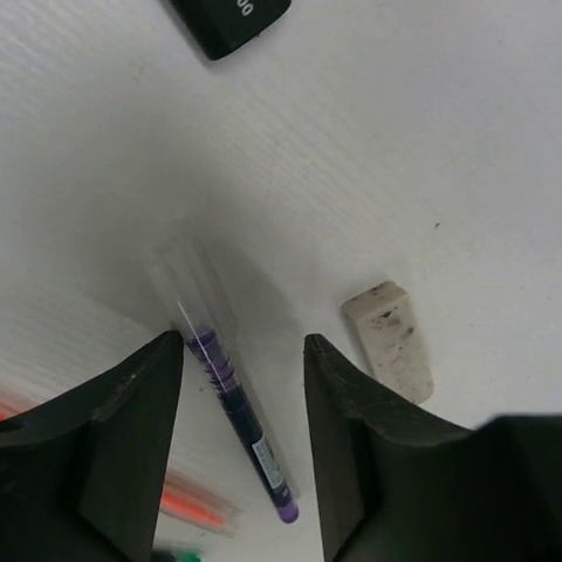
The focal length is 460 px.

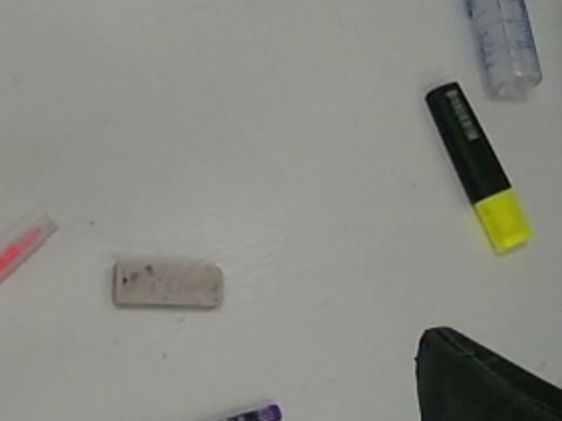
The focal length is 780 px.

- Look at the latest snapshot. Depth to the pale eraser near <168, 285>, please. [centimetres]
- 37.8 centimeters
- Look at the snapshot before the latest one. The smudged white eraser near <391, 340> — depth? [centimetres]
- 16.0 centimeters
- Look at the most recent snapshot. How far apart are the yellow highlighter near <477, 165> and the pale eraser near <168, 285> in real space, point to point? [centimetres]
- 20.5 centimeters
